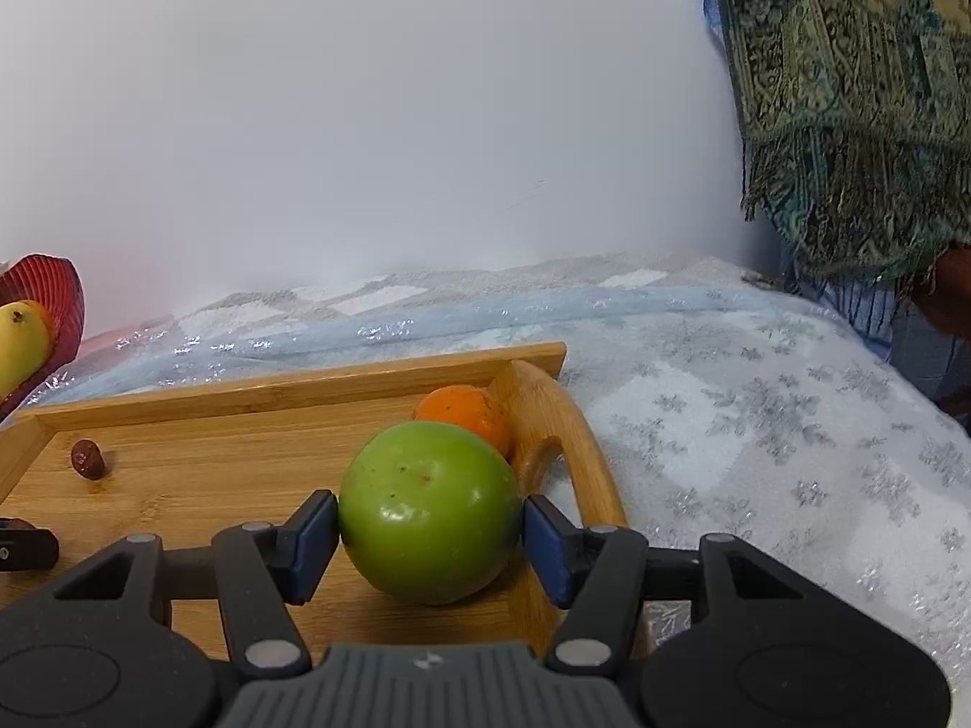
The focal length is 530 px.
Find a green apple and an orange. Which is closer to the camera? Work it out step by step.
Green apple: pixel (426, 502), depth ≈ 12.3 cm
Orange: pixel (466, 405), depth ≈ 20.8 cm
Comparison: 12.3 < 20.8
Closer to the camera: green apple
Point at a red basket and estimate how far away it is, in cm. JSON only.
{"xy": [50, 280], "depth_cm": 44.1}
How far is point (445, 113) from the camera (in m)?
0.50
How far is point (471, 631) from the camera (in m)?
0.16
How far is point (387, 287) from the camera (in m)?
0.53
